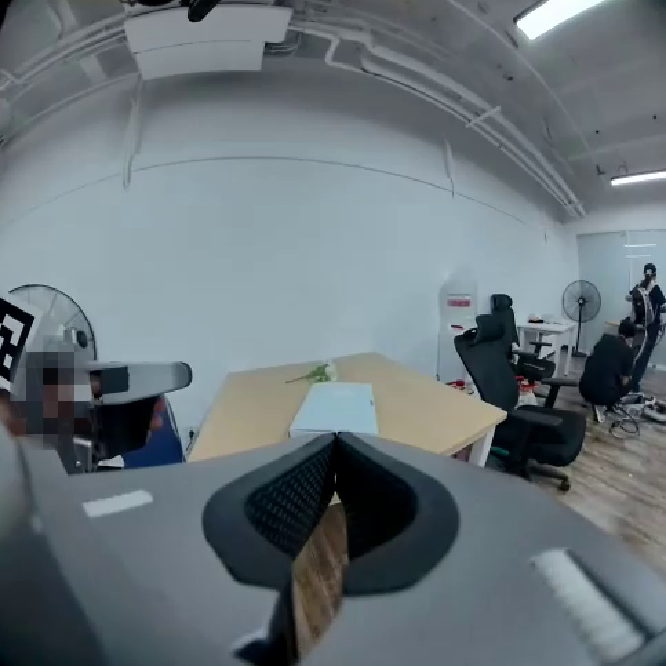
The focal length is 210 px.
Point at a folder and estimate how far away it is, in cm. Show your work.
Location: (335, 408)
Endpoints: (299, 407), (373, 406)
Size in pixels = √((373 − 299)² + (407 − 406)²) = 74 px
Physical size ≈ 23.6 cm
Depth = focal length × physical size / size in pixels = 210 × 23.6 / 74 = 67.0 cm
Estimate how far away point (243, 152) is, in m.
1.014
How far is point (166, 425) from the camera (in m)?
0.694
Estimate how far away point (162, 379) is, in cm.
17.7
